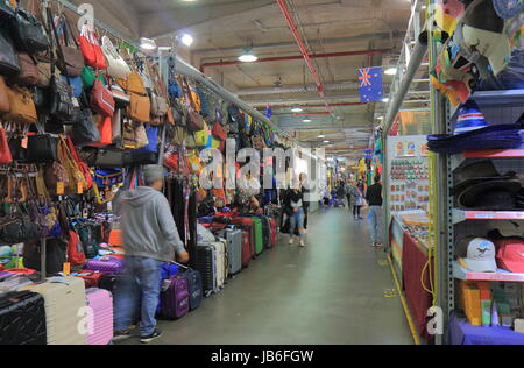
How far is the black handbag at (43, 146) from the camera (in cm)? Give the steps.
Edges: (26, 149), (57, 149)
Actual size: about 23.1 cm
Size in pixels = 57 - 26 = 31 px
Focal length: about 390 px
Depth = focal length * actual size / size in pixels = 390 * 23.1 / 31 = 290.6 cm
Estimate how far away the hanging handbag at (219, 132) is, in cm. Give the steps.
Edges: (217, 121), (217, 139)
Actual size: about 27.7 cm
Size in pixels = 139 - 121 = 18 px
Depth = focal length * actual size / size in pixels = 390 * 27.7 / 18 = 600.2 cm
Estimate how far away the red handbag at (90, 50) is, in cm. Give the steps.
Edges: (82, 26), (102, 69)
Actual size: about 41.2 cm
Size in pixels = sqrt((102 - 82)^2 + (69 - 26)^2) = 47 px
Depth = focal length * actual size / size in pixels = 390 * 41.2 / 47 = 341.9 cm
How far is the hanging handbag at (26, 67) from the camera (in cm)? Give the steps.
Edges: (27, 53), (27, 87)
Actual size: about 23.1 cm
Size in pixels = 87 - 53 = 34 px
Depth = focal length * actual size / size in pixels = 390 * 23.1 / 34 = 265.0 cm
